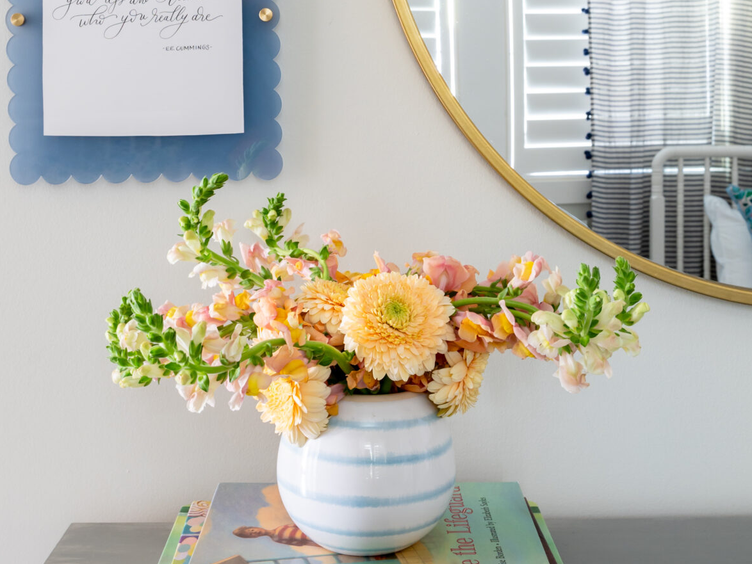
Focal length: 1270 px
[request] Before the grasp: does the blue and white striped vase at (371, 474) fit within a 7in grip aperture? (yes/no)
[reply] yes
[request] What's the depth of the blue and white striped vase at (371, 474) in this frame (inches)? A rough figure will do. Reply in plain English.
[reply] The estimated depth of the blue and white striped vase at (371, 474) from the camera is 35in.
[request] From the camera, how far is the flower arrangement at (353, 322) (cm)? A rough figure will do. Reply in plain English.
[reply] The distance between the lens and the flower arrangement at (353, 322) is 86cm.
